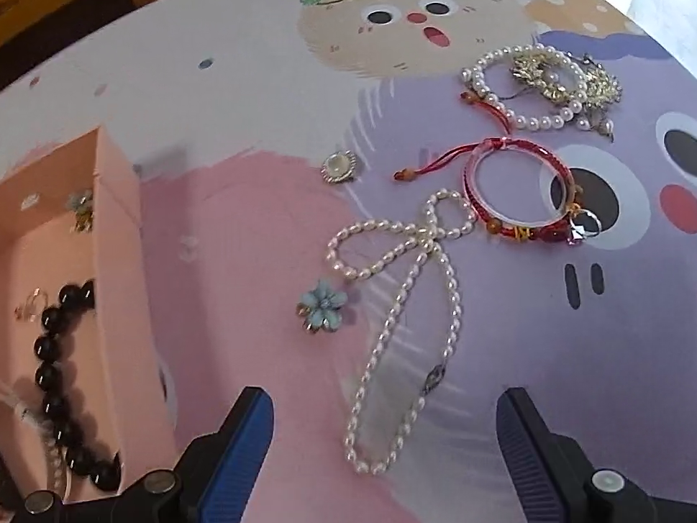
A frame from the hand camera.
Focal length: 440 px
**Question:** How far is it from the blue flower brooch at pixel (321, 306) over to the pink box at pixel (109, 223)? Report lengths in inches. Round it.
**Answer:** 4 in

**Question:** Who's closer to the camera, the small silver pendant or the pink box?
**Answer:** the pink box

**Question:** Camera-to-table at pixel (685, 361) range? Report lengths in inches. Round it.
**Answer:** 7 in

